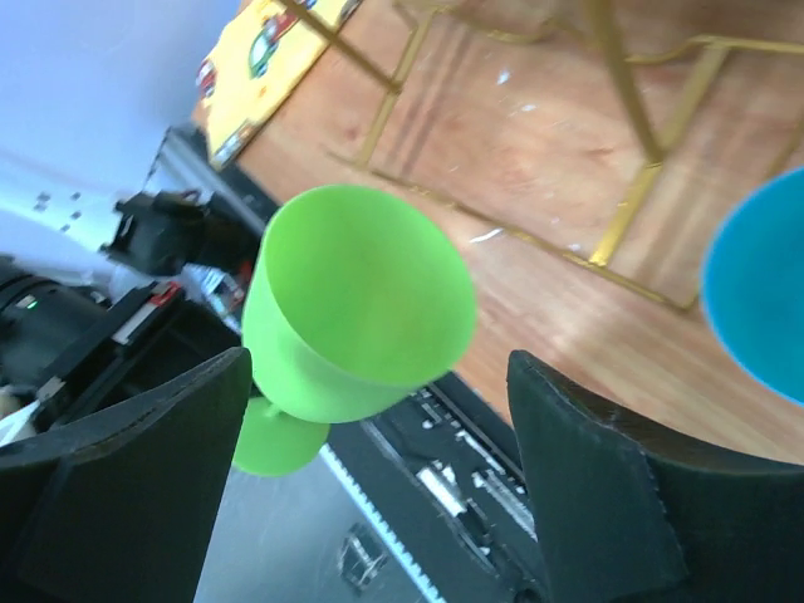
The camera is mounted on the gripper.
The approach depth from the fingertips to the blue bowl at [751, 292] is about 5 cm.
